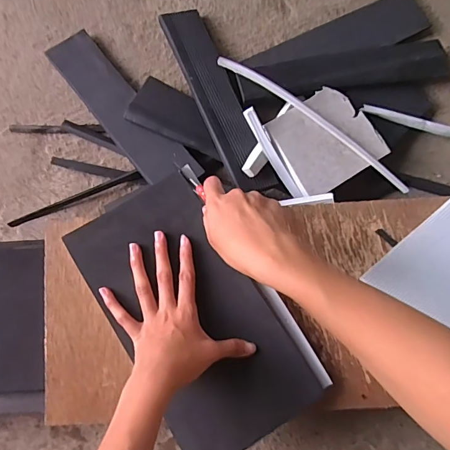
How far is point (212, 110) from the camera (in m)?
0.52
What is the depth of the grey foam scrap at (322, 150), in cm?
50.4
